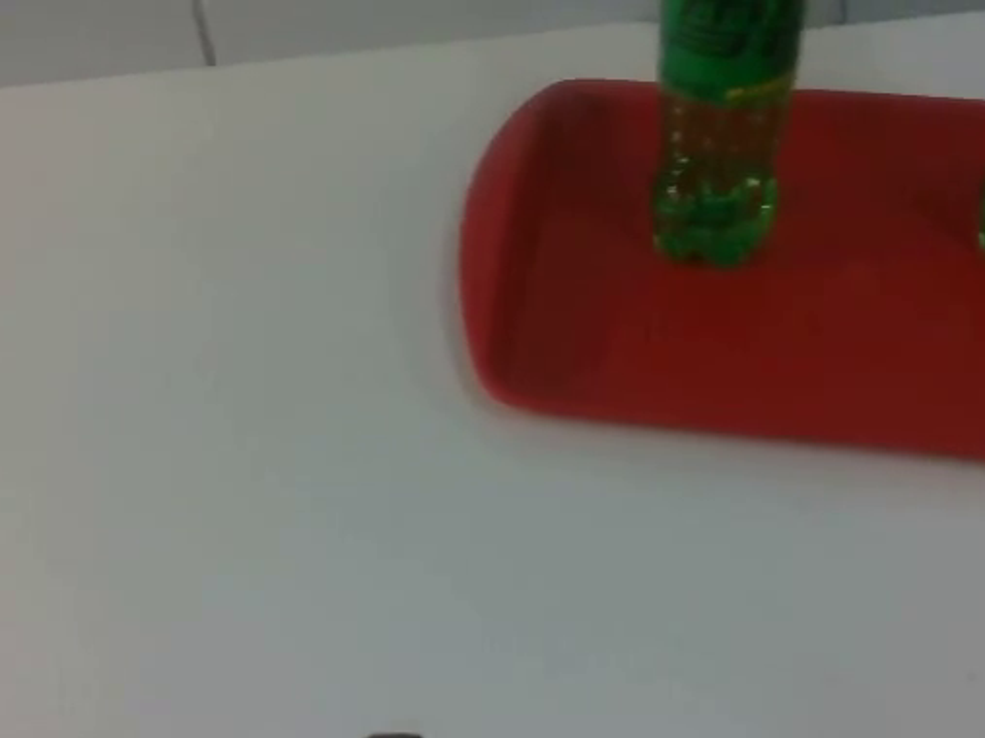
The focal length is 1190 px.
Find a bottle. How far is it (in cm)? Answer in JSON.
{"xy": [729, 49], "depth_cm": 49.5}
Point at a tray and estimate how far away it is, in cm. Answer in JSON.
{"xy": [871, 331], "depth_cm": 55.0}
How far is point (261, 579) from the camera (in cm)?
48.2
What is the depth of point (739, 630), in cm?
45.6
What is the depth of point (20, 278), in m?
0.610
